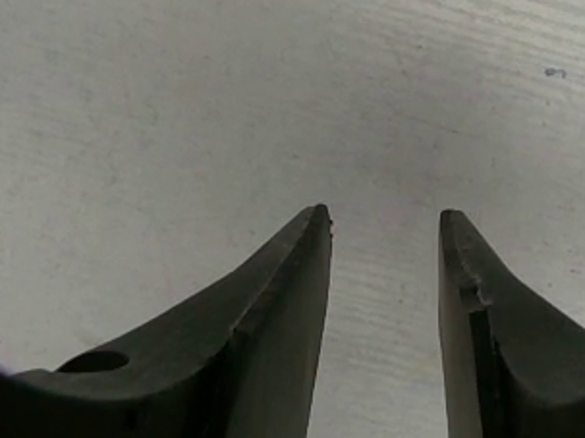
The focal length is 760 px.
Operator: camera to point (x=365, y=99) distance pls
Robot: approx. 248 millimeters
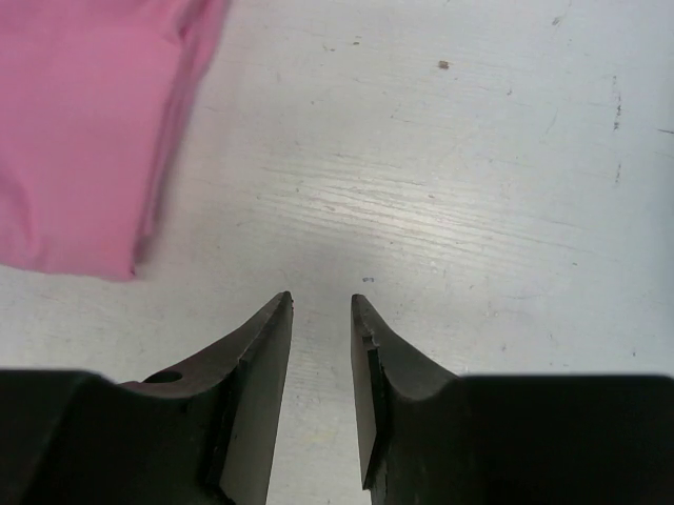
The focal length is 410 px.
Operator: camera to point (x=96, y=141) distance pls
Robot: approx. 258 millimeters
